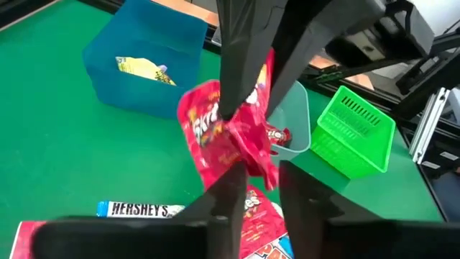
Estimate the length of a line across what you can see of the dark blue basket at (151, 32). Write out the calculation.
Physical size ~ 16.7 cm
Opposite edges: (90, 42), (198, 69)
Apparent size = sqrt((198 - 90)**2 + (69 - 42)**2) = 111 px
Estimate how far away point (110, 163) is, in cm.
25.3
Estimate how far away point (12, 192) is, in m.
0.208
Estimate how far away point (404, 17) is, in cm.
12.2
